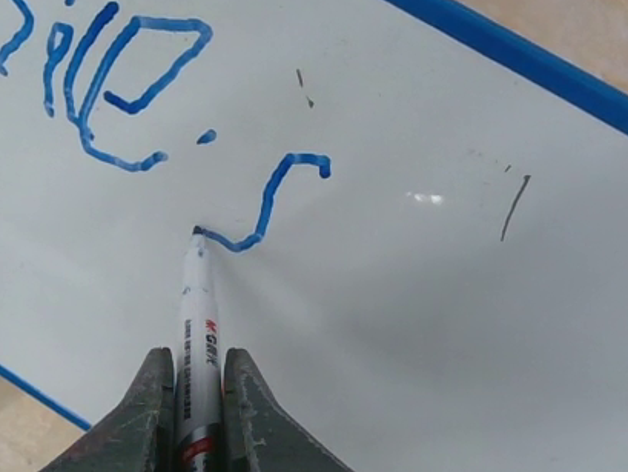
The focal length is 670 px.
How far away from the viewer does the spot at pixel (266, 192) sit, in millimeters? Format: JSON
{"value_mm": 191}
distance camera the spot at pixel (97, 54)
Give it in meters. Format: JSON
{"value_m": 0.184}
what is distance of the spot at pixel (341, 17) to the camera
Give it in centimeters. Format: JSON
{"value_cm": 16.2}
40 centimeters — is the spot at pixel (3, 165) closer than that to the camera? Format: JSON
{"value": true}
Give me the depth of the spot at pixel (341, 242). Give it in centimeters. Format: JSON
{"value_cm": 19.2}
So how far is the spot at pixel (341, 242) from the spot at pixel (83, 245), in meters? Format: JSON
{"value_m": 0.091}
